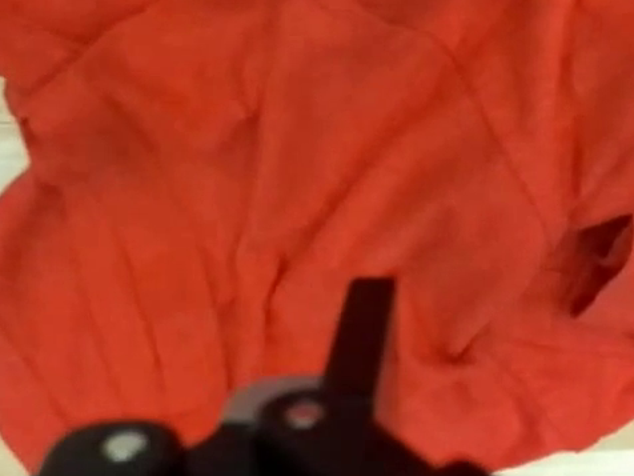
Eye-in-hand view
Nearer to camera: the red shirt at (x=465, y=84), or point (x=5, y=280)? the red shirt at (x=465, y=84)
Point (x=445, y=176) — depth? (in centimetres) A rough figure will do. 28 cm
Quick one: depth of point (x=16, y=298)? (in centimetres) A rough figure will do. 35 cm
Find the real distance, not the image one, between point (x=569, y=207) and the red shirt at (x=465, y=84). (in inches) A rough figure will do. 2 in
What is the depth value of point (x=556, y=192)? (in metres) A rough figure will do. 0.27 m
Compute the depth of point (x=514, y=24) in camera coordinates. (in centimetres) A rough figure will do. 27 cm
